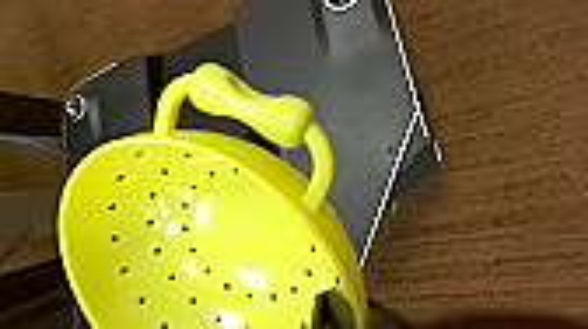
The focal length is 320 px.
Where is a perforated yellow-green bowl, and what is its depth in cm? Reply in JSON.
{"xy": [204, 246], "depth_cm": 15.1}
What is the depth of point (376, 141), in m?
0.40
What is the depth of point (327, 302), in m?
0.10
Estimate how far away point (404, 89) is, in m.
0.40
